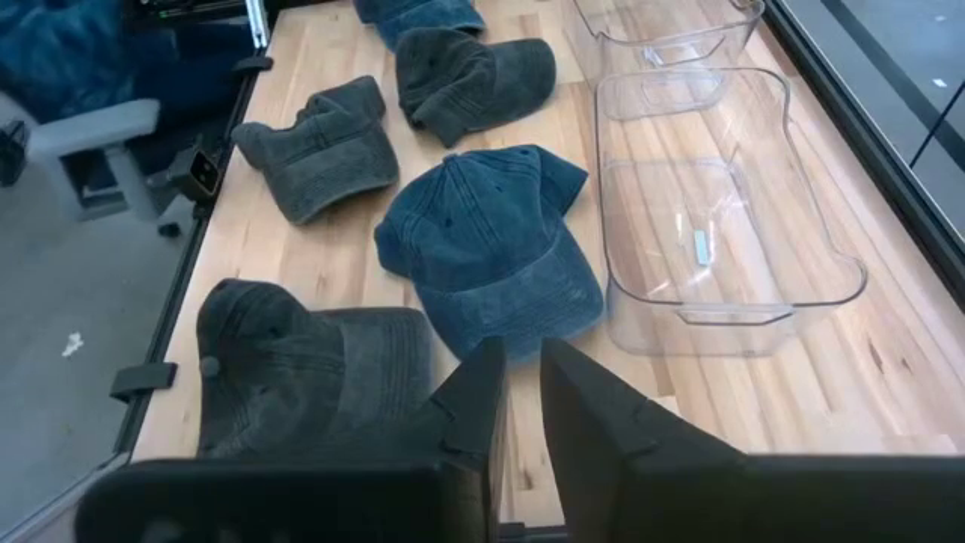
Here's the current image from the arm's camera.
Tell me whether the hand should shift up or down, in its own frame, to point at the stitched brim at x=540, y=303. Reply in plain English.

In gripper coordinates, pointing straight at the stitched brim at x=540, y=303 requires the gripper to move down.

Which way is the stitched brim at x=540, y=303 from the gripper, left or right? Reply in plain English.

To center on the stitched brim at x=540, y=303, the arm must translate right.

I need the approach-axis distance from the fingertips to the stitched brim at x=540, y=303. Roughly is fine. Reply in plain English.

The approach-axis offset between the TCP and the stitched brim at x=540, y=303 is 28 cm.

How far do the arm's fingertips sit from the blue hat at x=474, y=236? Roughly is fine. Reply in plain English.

Distance from the claw tips to the blue hat at x=474, y=236 is estimated at 33 cm.

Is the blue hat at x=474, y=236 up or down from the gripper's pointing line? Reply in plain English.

To aim directly at the blue hat at x=474, y=236, the end effector must shift, in its own frame, down.

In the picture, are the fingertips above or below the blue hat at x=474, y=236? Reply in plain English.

The fingertips appear below the blue hat at x=474, y=236 in the picture.

